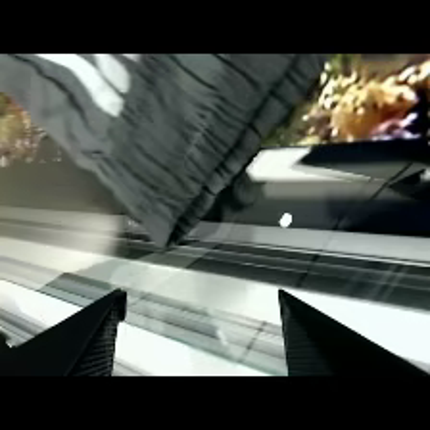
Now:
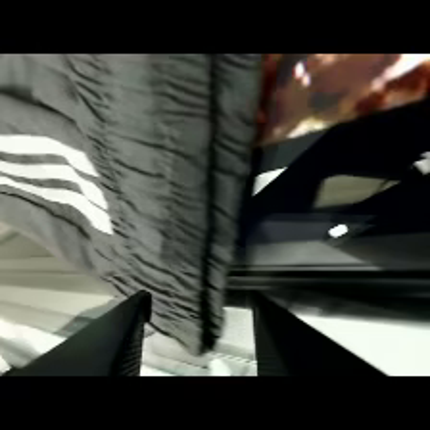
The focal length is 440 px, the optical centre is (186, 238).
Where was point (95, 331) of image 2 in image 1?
on the gripper
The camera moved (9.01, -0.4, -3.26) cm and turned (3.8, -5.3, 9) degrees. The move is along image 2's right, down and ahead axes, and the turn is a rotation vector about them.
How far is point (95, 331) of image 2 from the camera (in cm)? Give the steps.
Match in image 1: it moves with the camera, so can't triangulate
Depth by eye ≈ 12.7 cm
